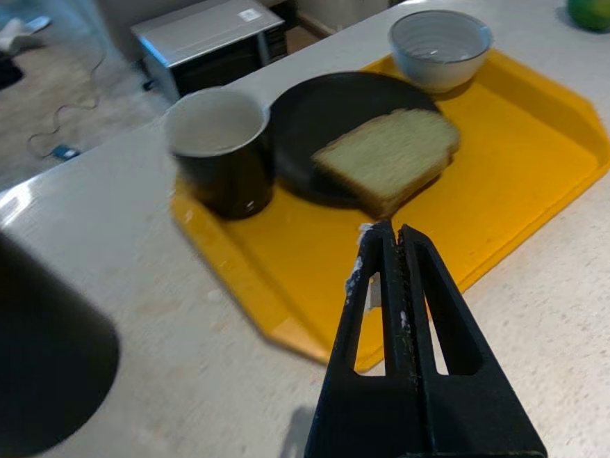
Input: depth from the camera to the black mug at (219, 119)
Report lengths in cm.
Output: 43.3 centimeters
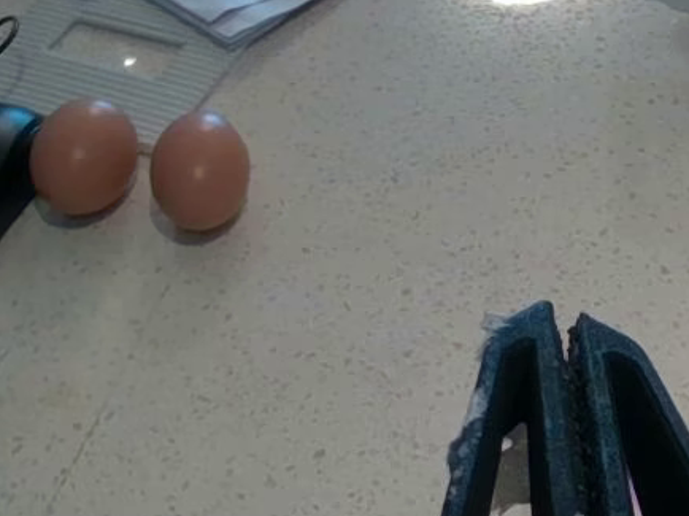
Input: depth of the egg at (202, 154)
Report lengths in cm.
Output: 45.5 centimeters
